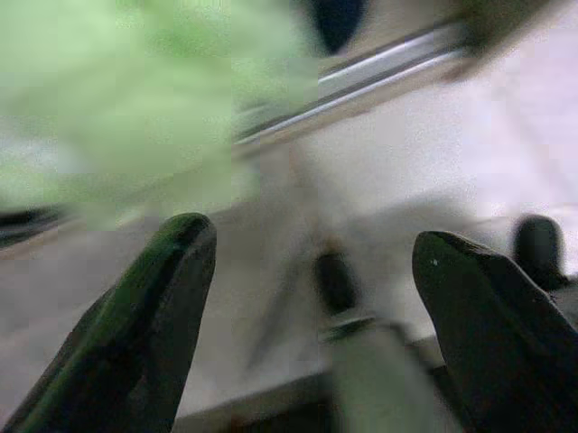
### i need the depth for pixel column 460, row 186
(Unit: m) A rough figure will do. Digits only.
0.62

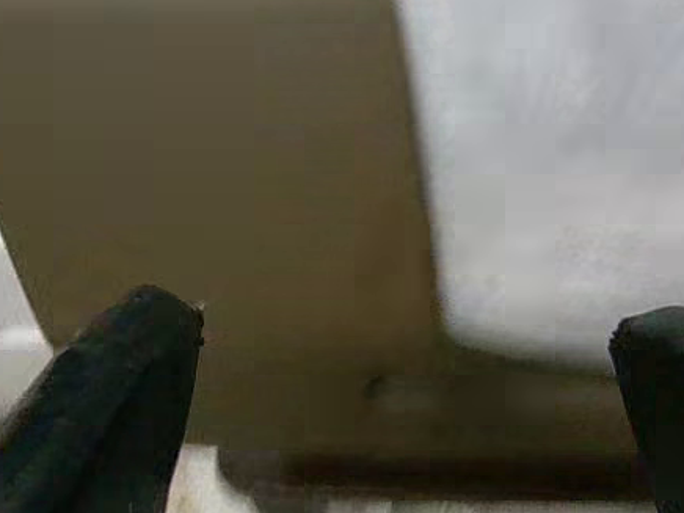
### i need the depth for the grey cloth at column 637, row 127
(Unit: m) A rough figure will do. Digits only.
0.16

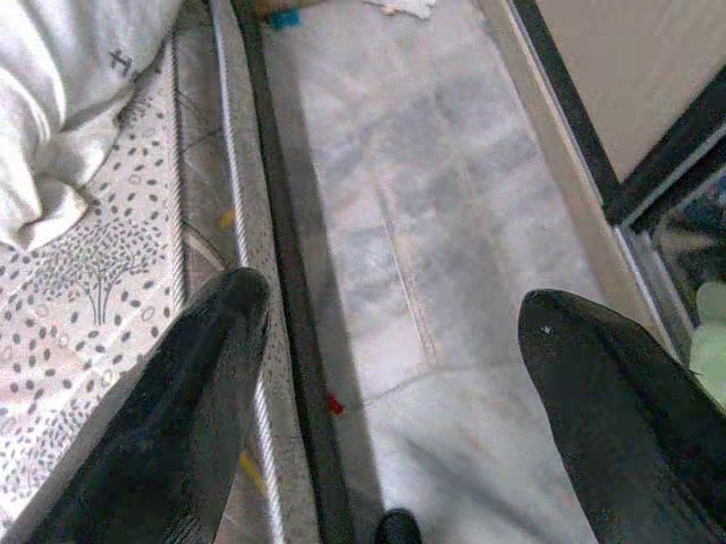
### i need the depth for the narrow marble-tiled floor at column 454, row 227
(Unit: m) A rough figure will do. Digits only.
0.78

